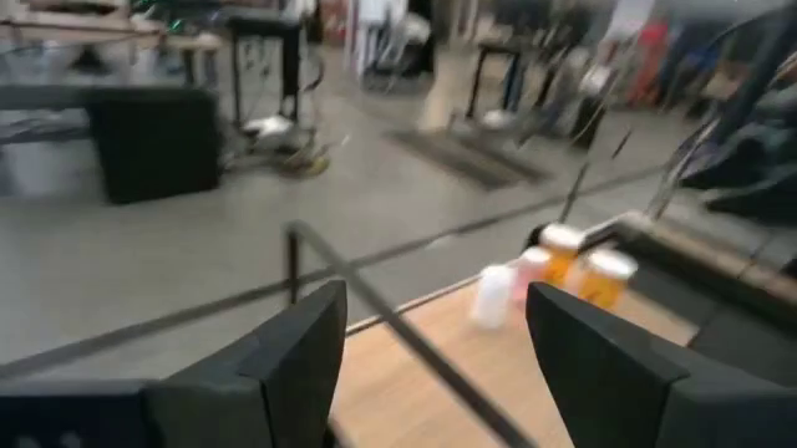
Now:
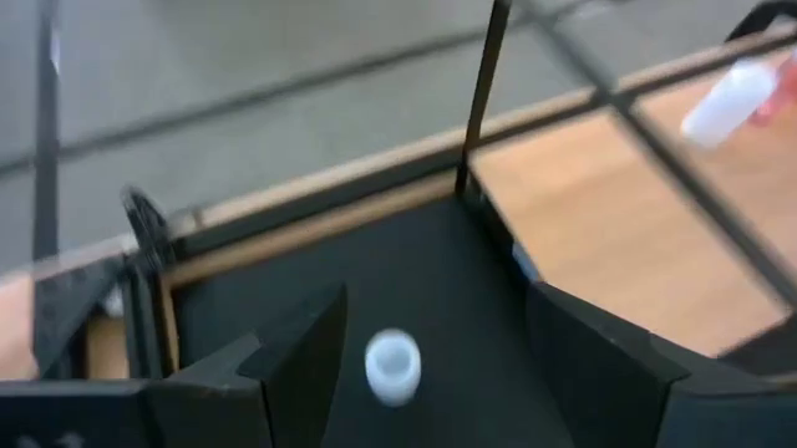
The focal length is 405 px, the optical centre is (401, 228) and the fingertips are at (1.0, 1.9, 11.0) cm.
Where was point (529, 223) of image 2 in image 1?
[358, 410]
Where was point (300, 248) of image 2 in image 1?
out of view
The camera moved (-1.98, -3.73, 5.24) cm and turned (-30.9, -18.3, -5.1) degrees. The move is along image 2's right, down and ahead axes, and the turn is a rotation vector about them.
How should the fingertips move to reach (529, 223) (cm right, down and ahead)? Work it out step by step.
In image 1: (358, 410)
Lens distortion: small
Without the rotation = (358, 410) rotated by (30.9, 18.3, 5.1) degrees = (485, 181)
Parallax in x = 485 - 529 = -44 px
Pixels from centre = 485 - 401 = 84 px
Depth = (focal length * move right - pixels from centre * move ahead) / parallax = (405 * (-1.98) - 84 * 5.24) / (-44) = (-801.9 - 440.16) / (-44) = -1242.06 / (-44) = 28.2 cm
Right of the camera = (x - centre x) * depth / focal length = (529 - 401) * 28.2 / 405 = 8.9 cm
Down from the camera = (y - centre y) * depth / focal length = (223 - 228) * 28.2 / 405 = -0.3 cm
Offset = (right, down, depth) - fingertips = (8.9, -0.3, 28.2) - (1.0, 1.9, 11.0) = (7.9, -2.2, 17.2) cm
Is that point where the fingertips would close? no
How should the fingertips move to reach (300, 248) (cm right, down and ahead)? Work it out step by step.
In image 1: out of view, so can't triangulate
Depth ~ 32.4 cm
Right of the camera = (x - centre x) * depth / focal length = (300 - 401) * 32.4 / 405 = -8.1 cm
Down from the camera = (y - centre y) * depth / focal length = (248 - 228) * 32.4 / 405 = 1.6 cm
Offset = (right, down, depth) - fingertips = (-8.1, 1.6, 32.4) - (1.0, 1.9, 11.0) = (-9.1, -0.3, 21.4) cm
Is that point where the fingertips would close? no
